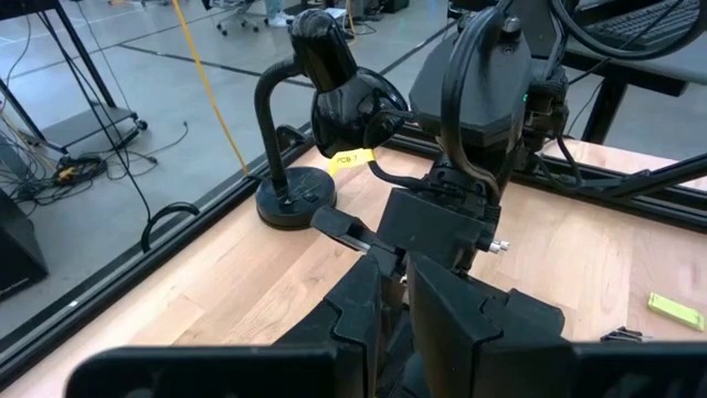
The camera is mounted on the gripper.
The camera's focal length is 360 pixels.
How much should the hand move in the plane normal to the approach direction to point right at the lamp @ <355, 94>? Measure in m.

0.013 left; 0.031 up

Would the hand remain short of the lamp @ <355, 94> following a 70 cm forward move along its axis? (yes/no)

No.

